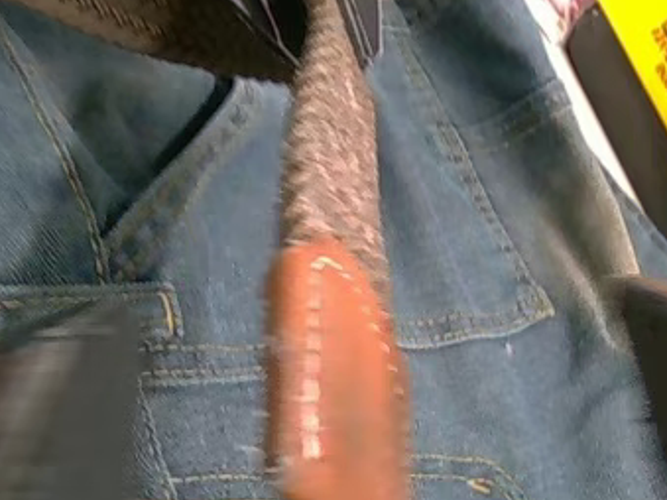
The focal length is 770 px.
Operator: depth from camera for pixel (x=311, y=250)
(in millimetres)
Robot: approximately 85mm
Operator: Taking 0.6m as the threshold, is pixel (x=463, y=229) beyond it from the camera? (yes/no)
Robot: no
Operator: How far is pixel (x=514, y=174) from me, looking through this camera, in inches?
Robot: approximately 14.0in
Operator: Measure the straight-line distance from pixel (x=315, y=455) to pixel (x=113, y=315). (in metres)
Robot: approximately 0.030m
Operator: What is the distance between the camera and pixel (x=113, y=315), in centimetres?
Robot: approximately 8.6cm
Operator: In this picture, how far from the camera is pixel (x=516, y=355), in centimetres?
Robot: approximately 28.1cm
